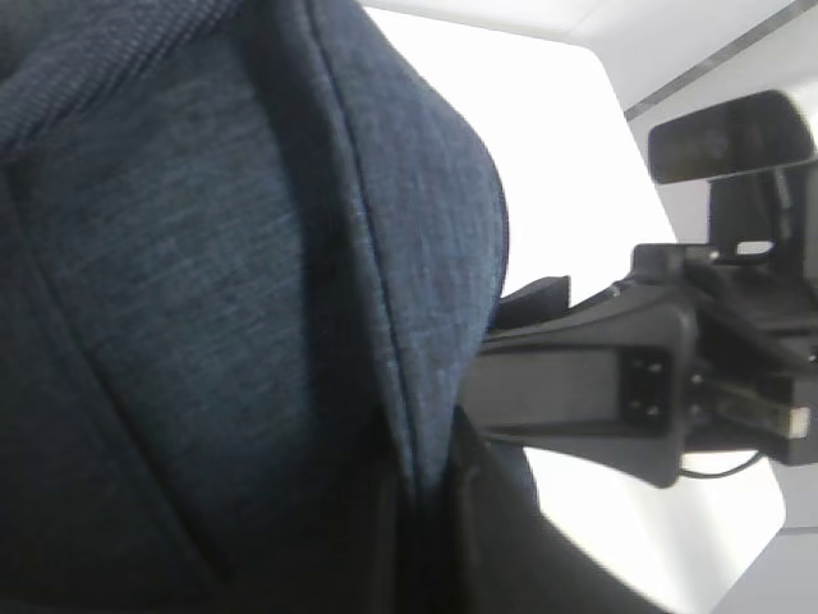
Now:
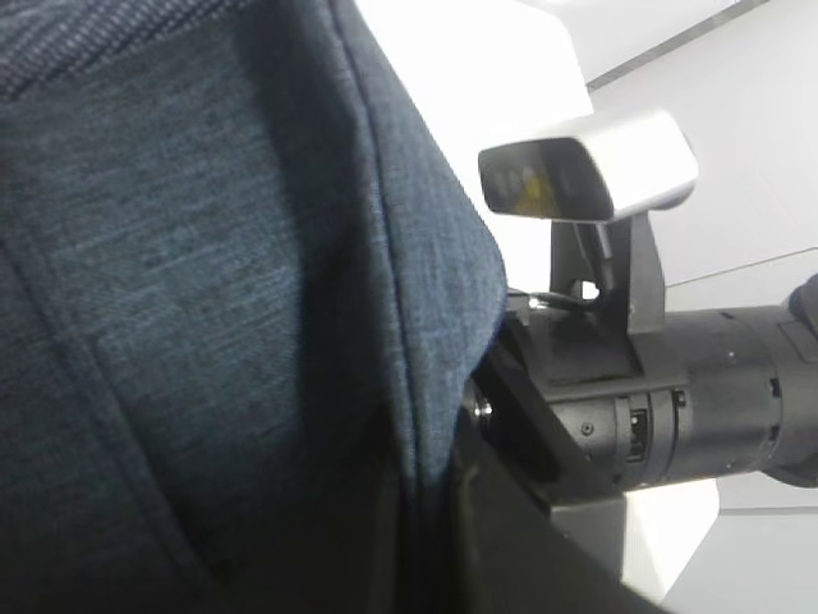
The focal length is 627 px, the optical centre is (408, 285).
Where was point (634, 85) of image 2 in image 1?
[674, 98]
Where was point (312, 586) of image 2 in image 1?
on the gripper
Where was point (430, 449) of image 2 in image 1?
moved
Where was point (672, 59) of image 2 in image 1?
[710, 70]
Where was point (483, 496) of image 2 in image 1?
on the gripper
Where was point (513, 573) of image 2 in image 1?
on the gripper
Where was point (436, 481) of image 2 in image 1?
on the gripper
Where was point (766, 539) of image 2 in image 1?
out of view
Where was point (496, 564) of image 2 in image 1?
on the gripper
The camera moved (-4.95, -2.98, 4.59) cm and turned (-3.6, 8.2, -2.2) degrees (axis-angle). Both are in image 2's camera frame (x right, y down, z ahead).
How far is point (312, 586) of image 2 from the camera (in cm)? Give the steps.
Match in image 1: it moves with the camera, so can't triangulate
Depth by eye ≈ 6.6 cm
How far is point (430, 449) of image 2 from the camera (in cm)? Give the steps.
Match in image 1: it moved, so can't triangulate
Depth by eye ≈ 9.4 cm
